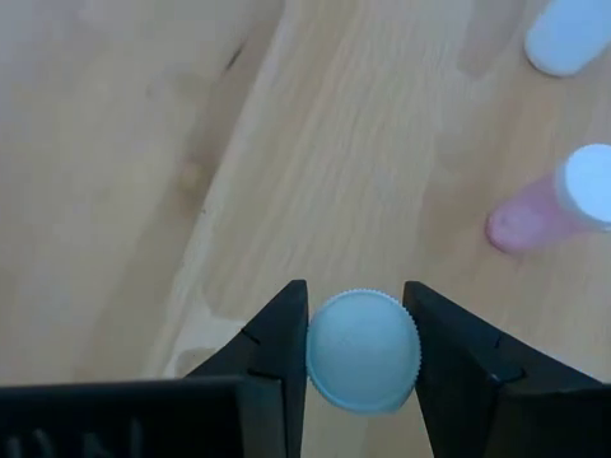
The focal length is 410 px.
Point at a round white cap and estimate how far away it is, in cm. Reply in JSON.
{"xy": [363, 354], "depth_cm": 9.0}
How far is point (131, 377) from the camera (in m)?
0.205
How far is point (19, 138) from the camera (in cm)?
22.9
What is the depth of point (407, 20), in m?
0.213
